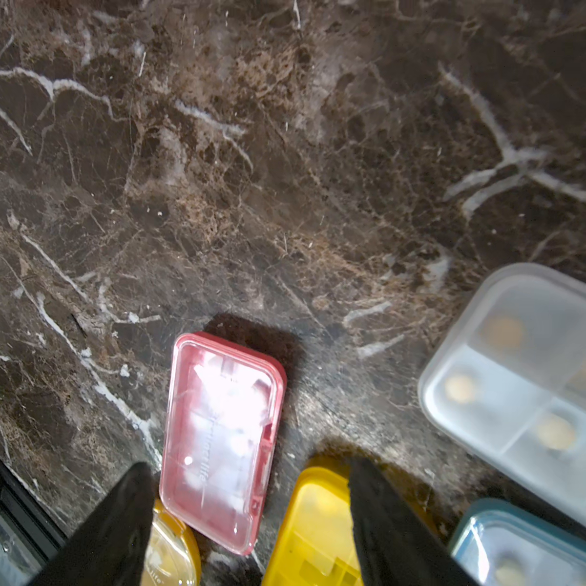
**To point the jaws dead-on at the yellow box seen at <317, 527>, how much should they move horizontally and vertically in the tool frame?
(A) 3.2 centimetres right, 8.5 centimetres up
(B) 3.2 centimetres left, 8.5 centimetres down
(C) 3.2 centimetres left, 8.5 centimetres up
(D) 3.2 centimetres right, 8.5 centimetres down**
D

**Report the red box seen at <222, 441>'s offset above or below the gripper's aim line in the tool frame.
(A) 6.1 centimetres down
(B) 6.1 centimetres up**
A

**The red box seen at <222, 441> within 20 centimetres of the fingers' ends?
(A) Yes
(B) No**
A

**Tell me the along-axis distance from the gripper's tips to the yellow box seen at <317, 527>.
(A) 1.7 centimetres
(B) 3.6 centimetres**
B

